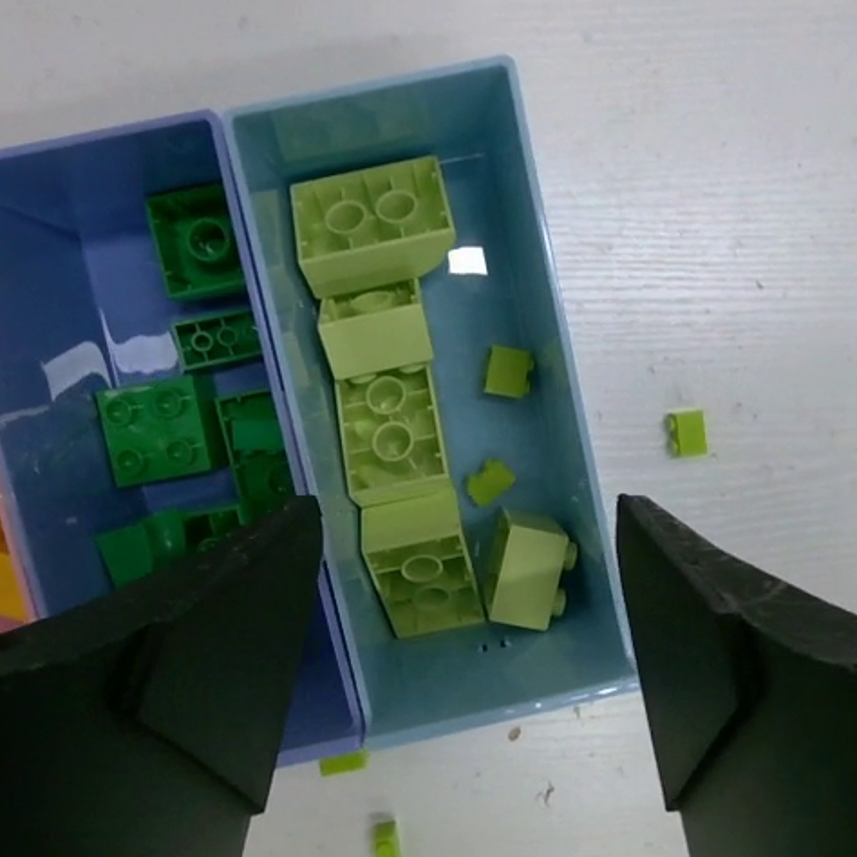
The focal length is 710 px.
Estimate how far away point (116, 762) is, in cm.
7.0
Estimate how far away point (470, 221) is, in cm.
24.4
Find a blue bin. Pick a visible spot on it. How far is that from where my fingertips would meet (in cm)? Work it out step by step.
Where the fingertips would meet: at (463, 510), depth ≈ 14.9 cm
Blue bin: at (452, 680), depth ≈ 20.6 cm
Forward = object depth − fingertip depth = 20.6 − 14.9 = 5.7 cm
Right of the fingertips ≈ -0.5 cm
Down from the fingertips ≈ 5.6 cm
Distance = √(forward² + right² + down²) = √(5.7² + (-0.5)² + 5.6²) = 8.0 cm
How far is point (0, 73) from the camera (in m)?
0.235
